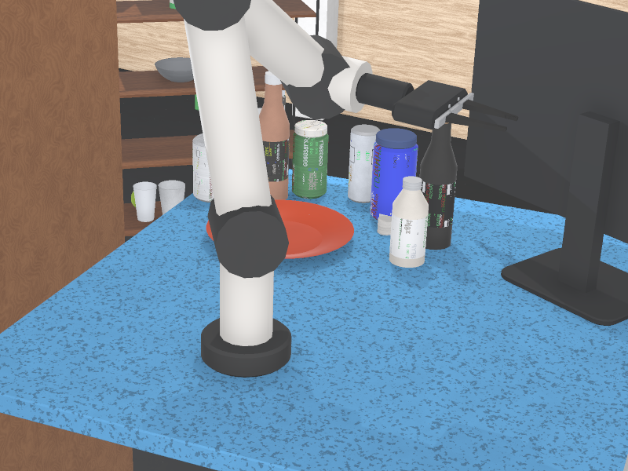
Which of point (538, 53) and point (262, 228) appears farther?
point (538, 53)

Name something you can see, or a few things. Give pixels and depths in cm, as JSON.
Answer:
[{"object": "cylinder", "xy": [385, 225], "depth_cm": 198.5}]

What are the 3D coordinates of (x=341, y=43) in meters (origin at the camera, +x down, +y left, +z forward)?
(-0.848, -0.123, 5.189)

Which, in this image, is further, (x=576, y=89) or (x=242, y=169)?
(x=576, y=89)

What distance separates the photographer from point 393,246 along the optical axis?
187.6 cm

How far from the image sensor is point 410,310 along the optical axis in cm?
174.1

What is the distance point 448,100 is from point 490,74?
34.9cm

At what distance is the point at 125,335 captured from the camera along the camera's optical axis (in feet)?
5.390

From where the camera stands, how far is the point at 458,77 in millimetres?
4963

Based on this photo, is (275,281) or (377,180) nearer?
(275,281)

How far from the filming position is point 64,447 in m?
2.409

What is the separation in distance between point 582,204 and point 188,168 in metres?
3.004

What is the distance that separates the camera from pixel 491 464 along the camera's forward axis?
1.386m

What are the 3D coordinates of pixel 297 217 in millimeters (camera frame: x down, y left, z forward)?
(-32, 29, 2031)

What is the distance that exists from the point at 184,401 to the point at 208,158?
309mm

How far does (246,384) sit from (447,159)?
0.563m

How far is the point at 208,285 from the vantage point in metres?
1.796

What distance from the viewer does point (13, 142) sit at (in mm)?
2050
